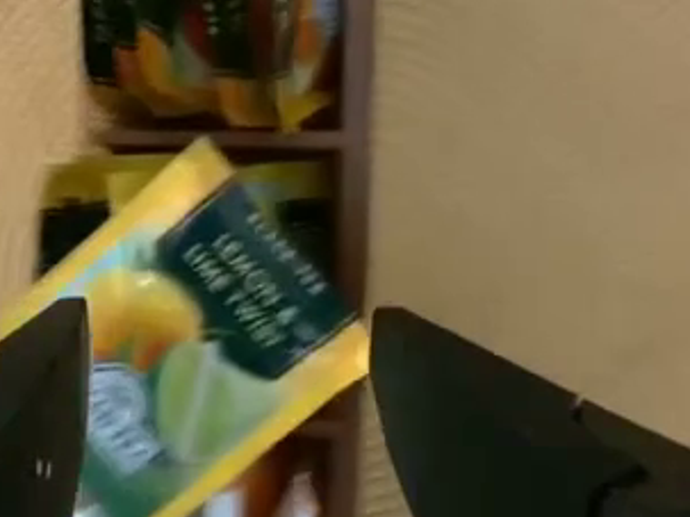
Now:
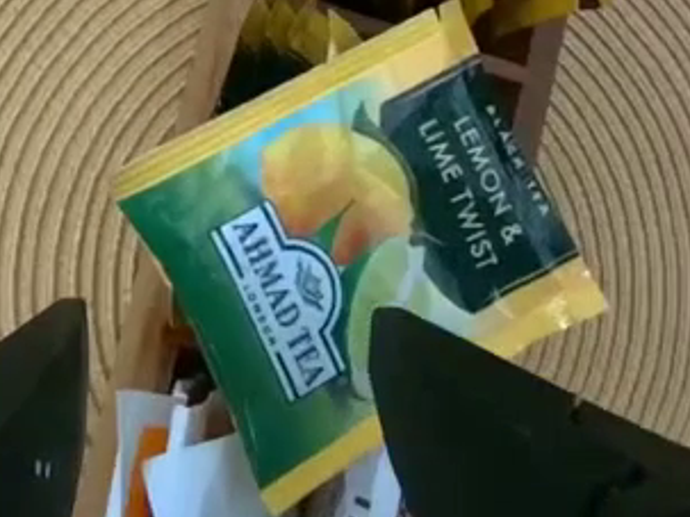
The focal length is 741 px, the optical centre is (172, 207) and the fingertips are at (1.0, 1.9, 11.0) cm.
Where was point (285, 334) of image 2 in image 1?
[106, 432]
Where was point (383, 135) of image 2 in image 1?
[158, 267]
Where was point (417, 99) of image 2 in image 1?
[183, 229]
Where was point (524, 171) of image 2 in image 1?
[294, 260]
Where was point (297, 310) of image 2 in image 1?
[112, 414]
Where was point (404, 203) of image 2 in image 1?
[187, 313]
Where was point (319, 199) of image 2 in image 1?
[113, 329]
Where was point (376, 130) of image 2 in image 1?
[152, 265]
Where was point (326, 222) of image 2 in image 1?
[122, 344]
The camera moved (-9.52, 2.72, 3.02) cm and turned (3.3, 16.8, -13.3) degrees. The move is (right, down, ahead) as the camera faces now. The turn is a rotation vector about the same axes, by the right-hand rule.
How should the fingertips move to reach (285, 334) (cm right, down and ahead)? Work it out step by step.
In image 1: (106, 432)
Lens distortion: small
Corrected for the turn = (106, 432) rotated by (-3.3, -16.8, 13.3) degrees = (-190, 450)
Parallax in x = -190 - 285 = -475 px
Pixels from centre = -190 - 172 = -362 px
Depth = (focal length · move right - pixels from centre · move ahead) / parallax = (741 · (-9.52) - (-362) · 3.02) / (-475) = (-7054.32 - (-1093.24)) / (-475) = -5961.08 / (-475) = 12.5 cm
Right of the camera = (x - centre x) · depth / focal length = (285 - 172) · 12.5 / 741 = 1.9 cm
Down from the camera = (y - centre y) · depth / focal length = (334 - 207) · 12.5 / 741 = 2.1 cm
From the fingertips = (right, down, depth) - fingertips = (1.9, 2.1, 12.5) - (1.0, 1.9, 11.0) = (0.9, 0.2, 1.5) cm
Between the fingers? maybe
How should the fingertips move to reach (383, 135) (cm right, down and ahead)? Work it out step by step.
In image 1: (158, 267)
Lens distortion: small
Corrected for the turn = (158, 267) rotated by (-3.3, -16.8, 13.3) degrees = (-86, 283)
Parallax in x = -86 - 383 = -469 px
Pixels from centre = -86 - 172 = -258 px
Depth = (focal length · move right - pixels from centre · move ahead) / parallax = (741 · (-9.52) - (-258) · 3.02) / (-469) = (-7054.32 - (-779.16)) / (-469) = -6275.16 / (-469) = 13.4 cm
Right of the camera = (x - centre x) · depth / focal length = (383 - 172) · 13.4 / 741 = 3.8 cm
Down from the camera = (y - centre y) · depth / focal length = (135 - 207) · 13.4 / 741 = -1.3 cm
From the fingertips = (right, down, depth) - fingertips = (3.8, -1.3, 13.4) - (1.0, 1.9, 11.0) = (2.8, -3.2, 2.4) cm
Between the fingers? no
